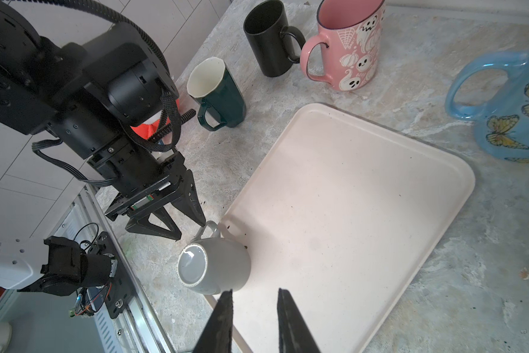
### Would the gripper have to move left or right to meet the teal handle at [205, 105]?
Left, that's it.

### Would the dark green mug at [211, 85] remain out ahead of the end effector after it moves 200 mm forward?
yes

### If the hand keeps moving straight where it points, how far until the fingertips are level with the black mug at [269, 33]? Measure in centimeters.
38.7 cm.

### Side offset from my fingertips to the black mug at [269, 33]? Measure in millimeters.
For the black mug at [269, 33]: 22 mm right.

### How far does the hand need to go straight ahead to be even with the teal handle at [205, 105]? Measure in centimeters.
The teal handle at [205, 105] is 33.1 cm ahead.

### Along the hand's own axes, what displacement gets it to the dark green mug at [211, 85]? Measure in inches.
You'd move 3.5 in left, 2.9 in up and 14.2 in forward.

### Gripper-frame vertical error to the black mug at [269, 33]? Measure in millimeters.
In the tool frame, the vertical correction needed to align with the black mug at [269, 33] is 155 mm up.

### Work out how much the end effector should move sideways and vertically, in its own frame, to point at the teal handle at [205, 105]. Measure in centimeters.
The in-plane displacement from the gripper axis to the teal handle at [205, 105] amounts to 9.6 cm left and 4.3 cm up.

